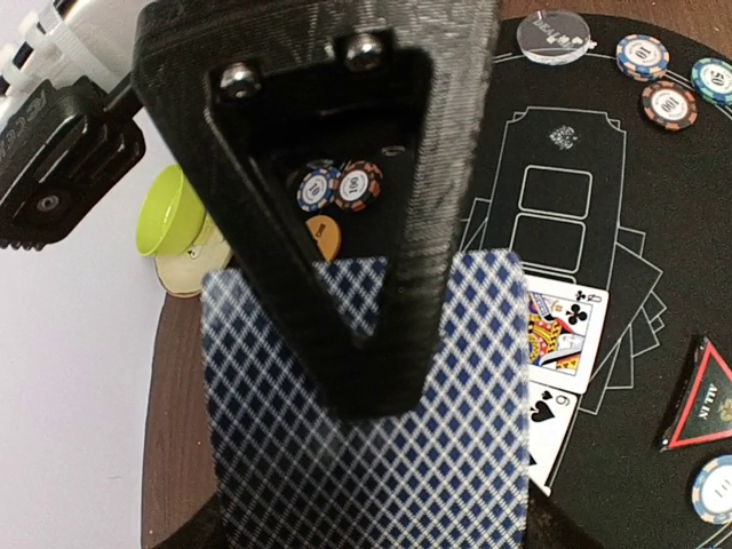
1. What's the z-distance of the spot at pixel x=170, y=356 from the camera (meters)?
0.416 m
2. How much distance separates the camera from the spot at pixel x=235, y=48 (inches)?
1.9 in
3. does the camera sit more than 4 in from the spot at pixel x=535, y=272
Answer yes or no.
yes
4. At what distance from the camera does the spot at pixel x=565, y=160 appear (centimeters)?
22.7 cm
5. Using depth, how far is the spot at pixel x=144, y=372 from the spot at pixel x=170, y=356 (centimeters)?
6.3 cm
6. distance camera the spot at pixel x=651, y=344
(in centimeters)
17.9 cm
